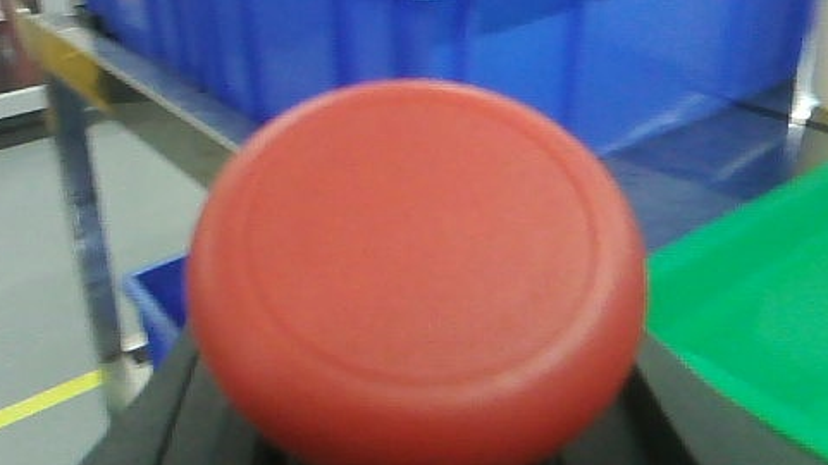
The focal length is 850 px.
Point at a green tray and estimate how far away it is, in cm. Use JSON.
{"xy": [804, 303], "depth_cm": 43.4}
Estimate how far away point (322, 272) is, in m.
0.074
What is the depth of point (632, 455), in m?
0.086
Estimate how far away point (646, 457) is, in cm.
8.6
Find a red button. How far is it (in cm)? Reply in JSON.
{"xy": [419, 272], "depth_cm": 7.4}
